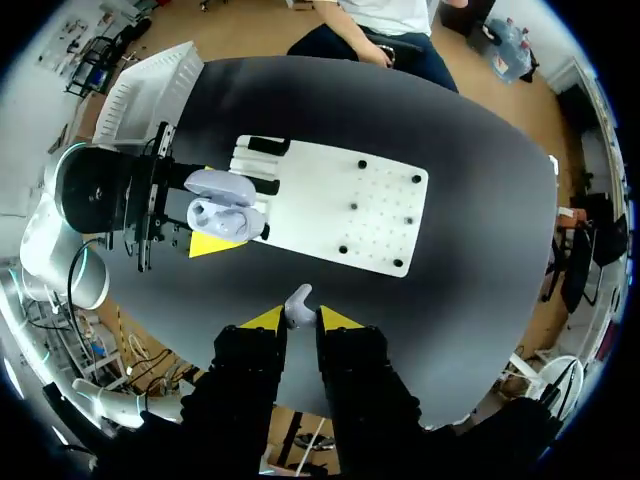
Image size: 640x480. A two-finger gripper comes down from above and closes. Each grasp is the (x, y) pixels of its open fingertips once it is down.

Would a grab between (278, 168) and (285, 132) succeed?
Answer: Yes

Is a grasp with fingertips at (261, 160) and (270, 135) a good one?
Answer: Yes

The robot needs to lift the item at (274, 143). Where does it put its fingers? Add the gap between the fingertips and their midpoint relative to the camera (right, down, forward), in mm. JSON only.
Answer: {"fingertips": [[268, 162], [275, 135]], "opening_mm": 42, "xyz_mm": [-53, -124, 290]}

